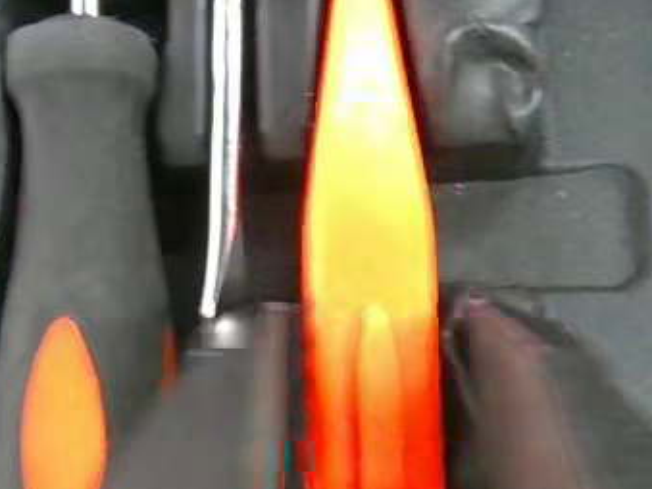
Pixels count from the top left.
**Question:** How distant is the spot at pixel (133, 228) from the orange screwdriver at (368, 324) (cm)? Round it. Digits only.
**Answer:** 3

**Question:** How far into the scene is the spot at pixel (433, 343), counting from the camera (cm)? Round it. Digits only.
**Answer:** 9

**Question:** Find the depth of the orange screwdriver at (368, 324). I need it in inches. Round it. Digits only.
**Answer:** 4

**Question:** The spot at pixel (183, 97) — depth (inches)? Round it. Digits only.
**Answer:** 4

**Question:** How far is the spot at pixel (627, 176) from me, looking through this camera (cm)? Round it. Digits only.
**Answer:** 12

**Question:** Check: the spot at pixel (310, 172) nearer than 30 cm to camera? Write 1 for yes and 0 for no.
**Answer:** 1

